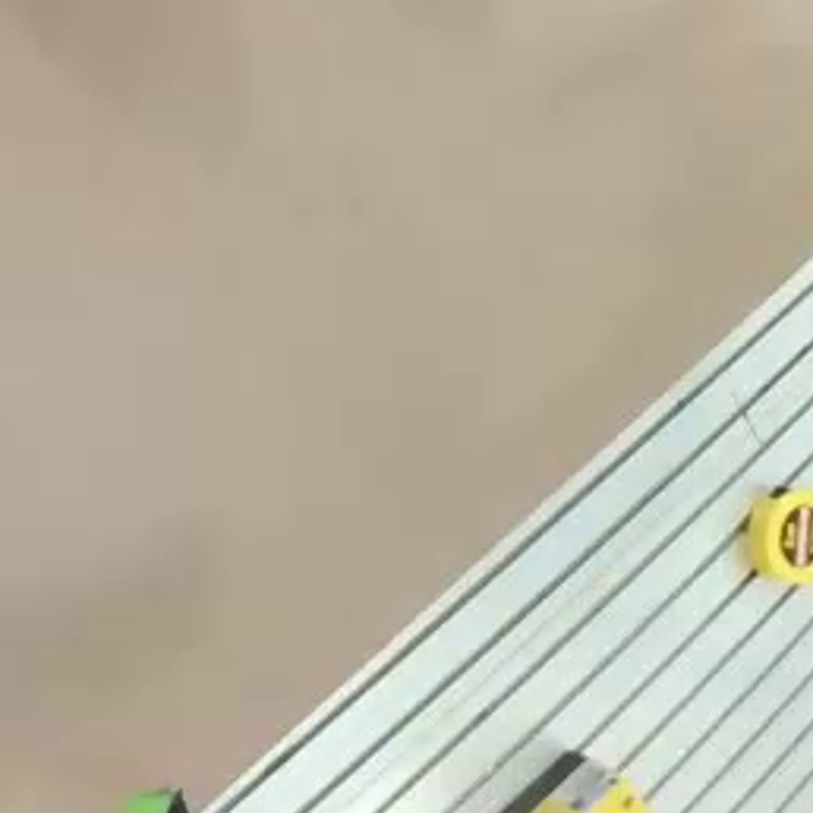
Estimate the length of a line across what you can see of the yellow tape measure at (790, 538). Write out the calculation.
Actual size ≈ 5.7 cm
Endpoints: (790, 490), (790, 581)
Size in pixels = 581 − 490 = 91 px
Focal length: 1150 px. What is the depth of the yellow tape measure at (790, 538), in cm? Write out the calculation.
Depth = focal length × actual size ÷ size in pixels = 1150 × 5.7 ÷ 91 = 72.0 cm
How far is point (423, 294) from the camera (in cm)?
43.9
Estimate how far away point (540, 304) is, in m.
0.465
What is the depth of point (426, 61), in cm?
43.2
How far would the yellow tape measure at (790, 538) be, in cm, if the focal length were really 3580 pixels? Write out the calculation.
Depth = focal length × actual size ÷ size in pixels = 3580 × 5.7 ÷ 91 = 224.2 cm
